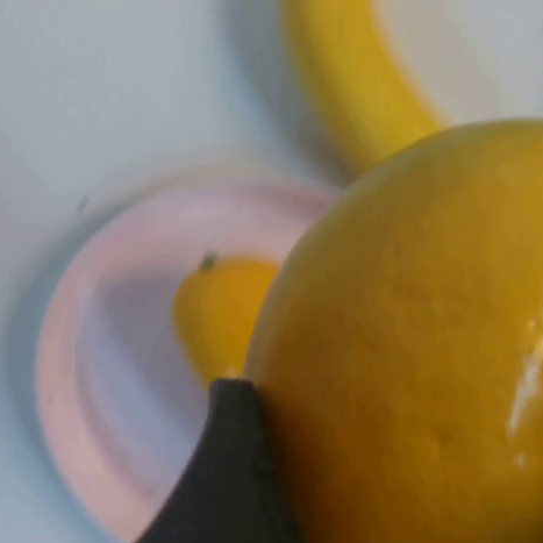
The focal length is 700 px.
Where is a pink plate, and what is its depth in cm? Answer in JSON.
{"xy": [121, 394], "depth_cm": 31.5}
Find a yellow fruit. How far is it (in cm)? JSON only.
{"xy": [219, 299], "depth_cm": 28.7}
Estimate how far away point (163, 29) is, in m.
0.300
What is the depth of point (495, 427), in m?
0.081
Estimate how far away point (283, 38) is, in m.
0.290
